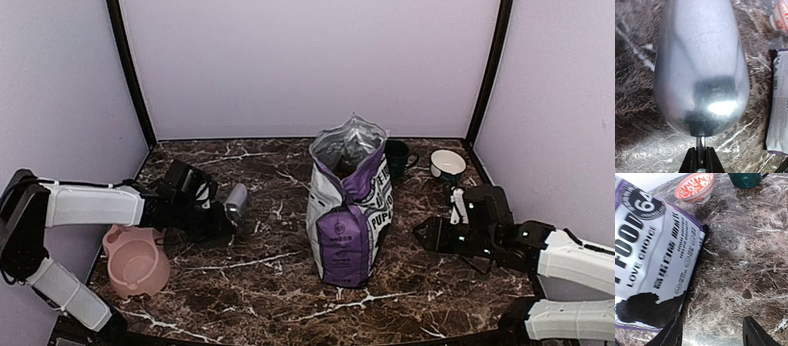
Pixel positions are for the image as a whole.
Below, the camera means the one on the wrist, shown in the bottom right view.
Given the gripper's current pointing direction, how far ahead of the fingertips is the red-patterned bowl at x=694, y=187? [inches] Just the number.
12.6
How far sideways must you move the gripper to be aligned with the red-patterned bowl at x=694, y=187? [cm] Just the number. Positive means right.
-5.3
